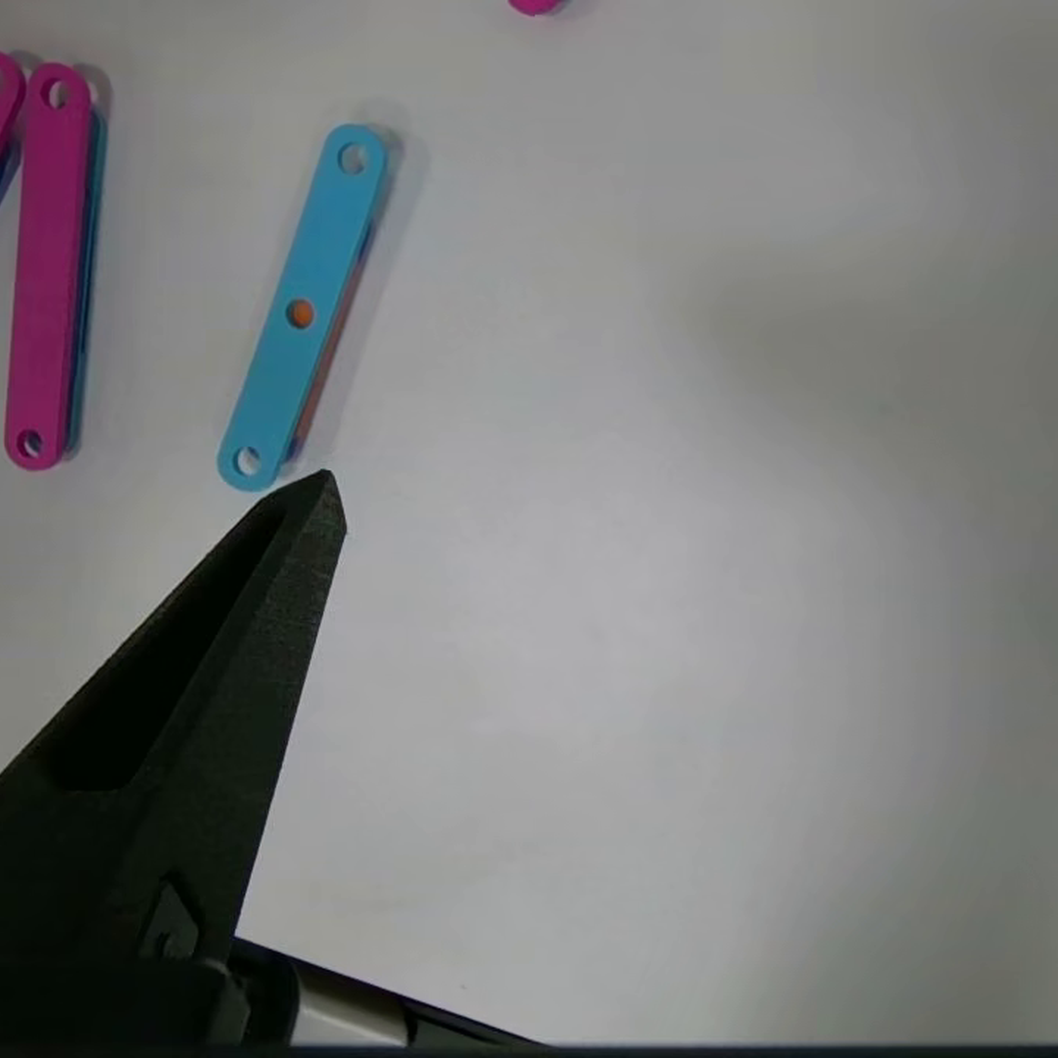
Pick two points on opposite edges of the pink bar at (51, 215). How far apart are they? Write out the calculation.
True span ≈ 12.9 cm
Edges: (34, 469), (62, 65)
Span in the image = √((62 − 34)² + (469 − 65)²) = 405 px
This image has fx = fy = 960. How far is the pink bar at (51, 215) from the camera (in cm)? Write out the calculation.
Distance = focal length × true span ÷ span in the image = 960 × 12.9 ÷ 405 = 30.6 cm
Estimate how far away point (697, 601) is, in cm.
30.8
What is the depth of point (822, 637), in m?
0.304
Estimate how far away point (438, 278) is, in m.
0.304
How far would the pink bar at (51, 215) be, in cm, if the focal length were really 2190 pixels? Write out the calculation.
Distance = focal length × true span ÷ span in the image = 2190 × 12.9 ÷ 405 = 69.8 cm
